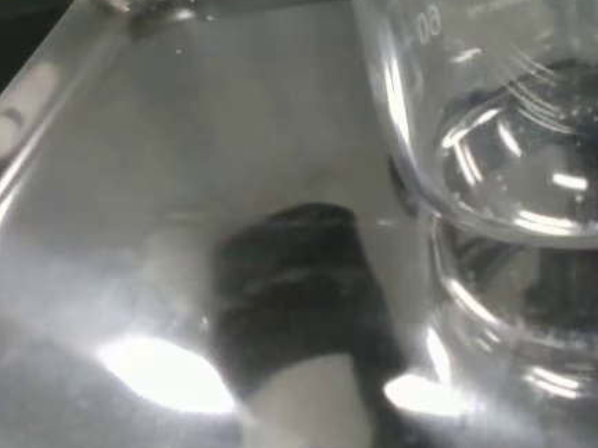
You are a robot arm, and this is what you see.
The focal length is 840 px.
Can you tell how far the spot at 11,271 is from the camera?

248 mm.

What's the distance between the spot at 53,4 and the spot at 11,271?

Roughly 172 mm in a straight line.

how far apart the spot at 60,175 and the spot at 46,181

Looks like 5 mm.

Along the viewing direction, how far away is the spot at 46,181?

Maybe 277 mm.

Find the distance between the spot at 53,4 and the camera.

Approximately 379 mm.

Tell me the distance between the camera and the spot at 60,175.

Around 278 mm.

